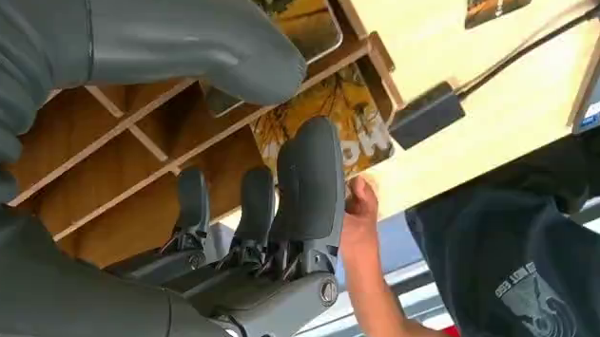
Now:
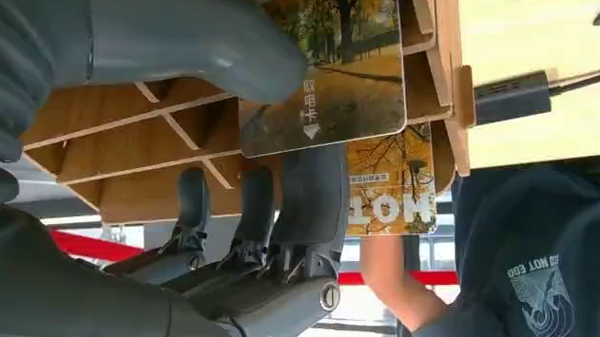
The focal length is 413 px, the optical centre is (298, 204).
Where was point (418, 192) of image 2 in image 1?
[369, 127]
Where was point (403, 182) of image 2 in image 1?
[354, 126]
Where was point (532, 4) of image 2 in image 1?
[413, 19]
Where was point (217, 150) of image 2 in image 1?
[183, 153]
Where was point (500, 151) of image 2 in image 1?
[441, 174]
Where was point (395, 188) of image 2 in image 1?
[349, 133]
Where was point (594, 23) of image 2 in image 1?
[465, 28]
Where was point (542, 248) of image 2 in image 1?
[515, 260]
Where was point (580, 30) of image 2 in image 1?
[458, 38]
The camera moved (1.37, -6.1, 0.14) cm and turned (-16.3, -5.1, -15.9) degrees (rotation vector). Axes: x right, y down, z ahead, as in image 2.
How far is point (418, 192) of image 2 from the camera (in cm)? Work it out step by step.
Match in image 1: (369, 127)
Lens distortion: small
Without the rotation = (369, 127) rotated by (16.3, 5.1, 15.9) degrees = (454, 25)
Disparity in y = 25 - 192 = -167 px
Pixels from centre = 25 - 204 = -179 px
Depth = (focal length * move down - pixels from centre * move ahead) / disparity = (413 * (-6.1) - (-179) * 0.14) / (-167) = (-2519.3 - (-25.06)) / (-167) = -2494.24 / (-167) = 14.9 cm
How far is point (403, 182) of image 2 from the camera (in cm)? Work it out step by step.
Match in image 1: (354, 126)
Lens distortion: small
Without the rotation = (354, 126) rotated by (16.3, 5.1, 15.9) degrees = (438, 19)
Disparity in y = 19 - 182 = -163 px
Pixels from centre = 19 - 204 = -185 px
Depth = (focal length * move down - pixels from centre * move ahead) / disparity = (413 * (-6.1) - (-185) * 0.14) / (-163) = (-2519.3 - (-25.9)) / (-163) = -2493.4 / (-163) = 15.3 cm
